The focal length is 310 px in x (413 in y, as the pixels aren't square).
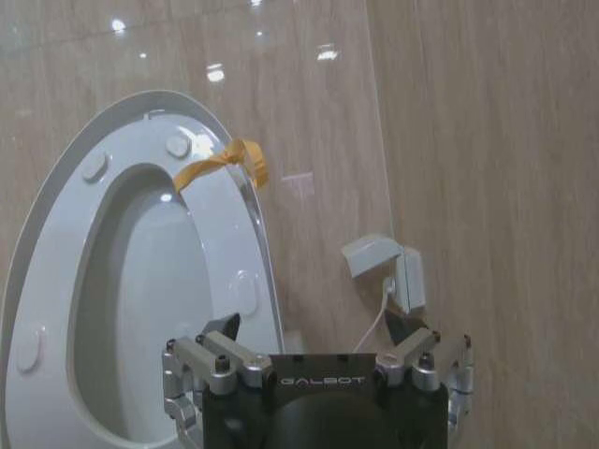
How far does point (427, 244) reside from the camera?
58.4 cm

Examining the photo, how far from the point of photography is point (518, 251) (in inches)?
13.92

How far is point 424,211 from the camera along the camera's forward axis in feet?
1.923

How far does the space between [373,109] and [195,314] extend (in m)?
0.545

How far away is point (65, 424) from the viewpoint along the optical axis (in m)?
0.390

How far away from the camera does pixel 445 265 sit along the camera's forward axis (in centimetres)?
53.0

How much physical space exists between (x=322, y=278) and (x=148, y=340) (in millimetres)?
395

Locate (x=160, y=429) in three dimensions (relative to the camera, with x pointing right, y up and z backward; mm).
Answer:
(-208, -221, -443)

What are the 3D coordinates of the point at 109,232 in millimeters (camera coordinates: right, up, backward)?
(-301, -4, -471)

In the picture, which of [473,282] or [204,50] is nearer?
[473,282]

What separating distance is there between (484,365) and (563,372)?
14.2 cm

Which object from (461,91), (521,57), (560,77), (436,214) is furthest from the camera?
(436,214)

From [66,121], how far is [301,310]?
2.162ft

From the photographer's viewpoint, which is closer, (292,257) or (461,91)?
(461,91)

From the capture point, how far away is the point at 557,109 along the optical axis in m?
0.288

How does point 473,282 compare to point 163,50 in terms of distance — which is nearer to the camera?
point 473,282

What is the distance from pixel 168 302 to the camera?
0.477 meters

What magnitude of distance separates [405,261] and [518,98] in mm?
321

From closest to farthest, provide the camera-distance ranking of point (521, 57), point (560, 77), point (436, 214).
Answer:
point (560, 77)
point (521, 57)
point (436, 214)

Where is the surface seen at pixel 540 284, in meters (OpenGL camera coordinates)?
(0.260, -0.046, -0.328)

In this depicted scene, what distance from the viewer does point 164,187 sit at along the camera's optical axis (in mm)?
483

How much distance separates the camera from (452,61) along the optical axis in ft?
1.474

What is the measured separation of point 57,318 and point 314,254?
0.491 m
